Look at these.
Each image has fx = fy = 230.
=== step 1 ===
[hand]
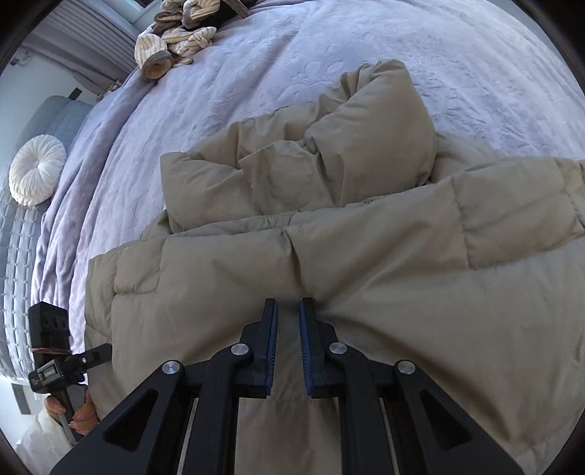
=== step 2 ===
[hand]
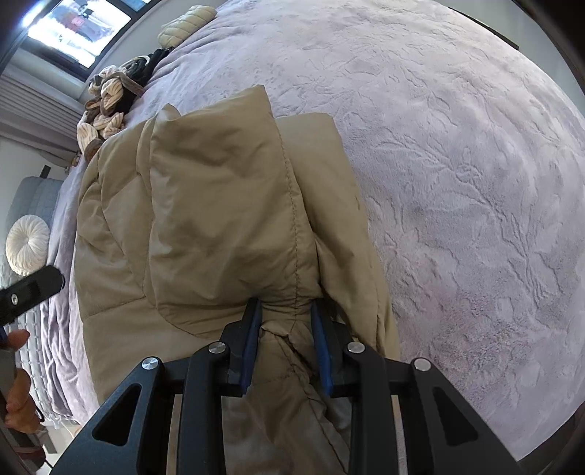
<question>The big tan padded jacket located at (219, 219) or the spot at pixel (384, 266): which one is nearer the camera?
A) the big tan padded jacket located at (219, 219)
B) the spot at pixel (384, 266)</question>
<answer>A</answer>
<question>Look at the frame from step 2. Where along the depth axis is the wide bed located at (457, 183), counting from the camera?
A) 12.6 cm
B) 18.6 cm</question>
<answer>A</answer>
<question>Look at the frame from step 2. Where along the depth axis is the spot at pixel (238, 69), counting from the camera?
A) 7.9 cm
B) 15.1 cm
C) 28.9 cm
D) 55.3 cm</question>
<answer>C</answer>
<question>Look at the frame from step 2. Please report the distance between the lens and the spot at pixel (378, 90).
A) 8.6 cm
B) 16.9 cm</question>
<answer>B</answer>
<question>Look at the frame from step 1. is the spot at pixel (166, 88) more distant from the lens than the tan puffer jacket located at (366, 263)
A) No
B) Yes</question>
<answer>B</answer>
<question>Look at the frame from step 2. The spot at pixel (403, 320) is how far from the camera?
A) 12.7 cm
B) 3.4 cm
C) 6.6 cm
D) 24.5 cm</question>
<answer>A</answer>
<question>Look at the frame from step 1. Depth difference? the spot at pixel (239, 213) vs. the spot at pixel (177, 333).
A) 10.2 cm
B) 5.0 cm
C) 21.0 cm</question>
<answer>B</answer>
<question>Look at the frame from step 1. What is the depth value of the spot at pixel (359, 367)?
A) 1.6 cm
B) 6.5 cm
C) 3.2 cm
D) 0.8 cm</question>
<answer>B</answer>
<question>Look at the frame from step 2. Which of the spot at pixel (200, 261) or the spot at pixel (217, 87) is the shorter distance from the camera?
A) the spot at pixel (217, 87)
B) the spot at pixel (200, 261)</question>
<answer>B</answer>
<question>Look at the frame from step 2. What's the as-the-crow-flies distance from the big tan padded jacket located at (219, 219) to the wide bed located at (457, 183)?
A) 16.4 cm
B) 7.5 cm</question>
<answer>A</answer>
